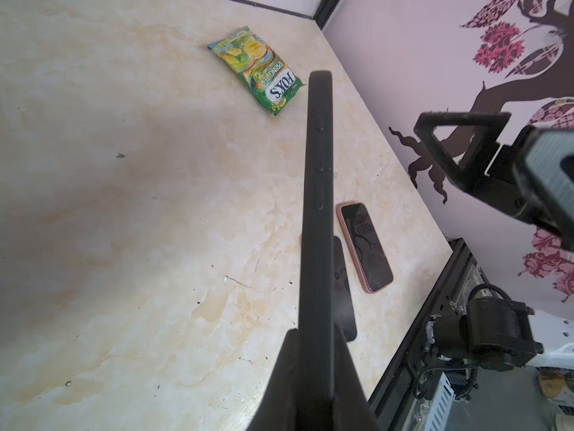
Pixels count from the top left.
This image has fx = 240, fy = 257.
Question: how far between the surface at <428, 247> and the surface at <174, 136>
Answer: 54.3 cm.

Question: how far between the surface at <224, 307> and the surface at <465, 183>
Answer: 27.7 cm.

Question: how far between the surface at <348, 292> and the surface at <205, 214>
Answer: 23.4 cm.

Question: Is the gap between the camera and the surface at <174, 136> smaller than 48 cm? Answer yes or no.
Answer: Yes.

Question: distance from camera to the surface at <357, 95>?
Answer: 62.5 cm.

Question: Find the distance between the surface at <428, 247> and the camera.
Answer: 53.1 cm.

